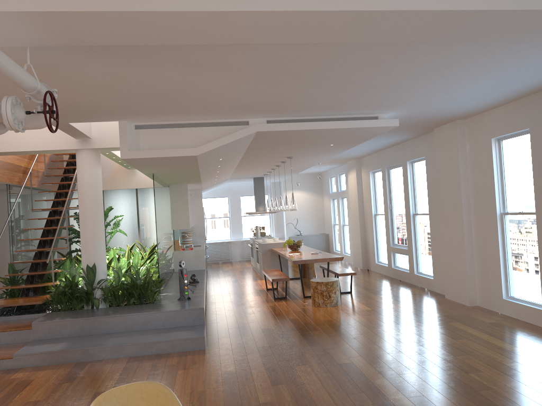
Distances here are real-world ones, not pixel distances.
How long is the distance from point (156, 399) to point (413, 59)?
3127mm

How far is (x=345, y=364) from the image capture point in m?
4.61

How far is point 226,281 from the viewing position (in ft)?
35.6

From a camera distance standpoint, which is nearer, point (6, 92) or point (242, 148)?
point (6, 92)

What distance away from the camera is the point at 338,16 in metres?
2.66

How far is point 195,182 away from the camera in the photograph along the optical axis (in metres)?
9.83

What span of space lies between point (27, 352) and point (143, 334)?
49.5 inches

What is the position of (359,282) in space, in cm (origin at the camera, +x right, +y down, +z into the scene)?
(180, 162, 952)

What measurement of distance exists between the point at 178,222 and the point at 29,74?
24.9 ft

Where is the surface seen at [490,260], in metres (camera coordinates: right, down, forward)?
(3.00, 0.78, 6.42)

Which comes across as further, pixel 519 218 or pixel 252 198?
pixel 252 198

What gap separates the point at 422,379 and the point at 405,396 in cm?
41

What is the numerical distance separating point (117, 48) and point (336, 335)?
4084 millimetres

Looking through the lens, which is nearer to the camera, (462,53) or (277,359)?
(462,53)

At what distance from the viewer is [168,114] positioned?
17.3 ft

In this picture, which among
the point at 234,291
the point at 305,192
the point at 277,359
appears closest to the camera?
the point at 277,359

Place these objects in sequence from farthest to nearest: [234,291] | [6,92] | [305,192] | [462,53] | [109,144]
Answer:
[305,192] → [234,291] → [109,144] → [6,92] → [462,53]

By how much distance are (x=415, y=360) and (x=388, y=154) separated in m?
5.82

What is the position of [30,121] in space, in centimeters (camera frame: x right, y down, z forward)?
(-161, -55, 314)

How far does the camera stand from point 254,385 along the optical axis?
13.8 ft

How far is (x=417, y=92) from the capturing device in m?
4.95

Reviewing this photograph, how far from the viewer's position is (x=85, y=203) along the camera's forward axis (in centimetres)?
648

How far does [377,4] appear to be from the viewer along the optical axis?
2611mm
